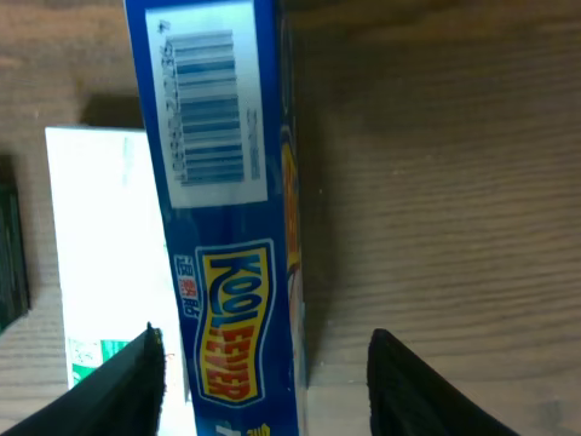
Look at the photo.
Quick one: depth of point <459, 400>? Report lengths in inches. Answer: 2.6 in
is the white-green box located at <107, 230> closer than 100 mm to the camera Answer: no
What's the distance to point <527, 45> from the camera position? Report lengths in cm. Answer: 17.1 cm
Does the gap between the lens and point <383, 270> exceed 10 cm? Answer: yes
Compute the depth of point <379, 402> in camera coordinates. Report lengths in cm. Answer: 8.8 cm
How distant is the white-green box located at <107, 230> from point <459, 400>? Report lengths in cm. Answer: 12.9 cm
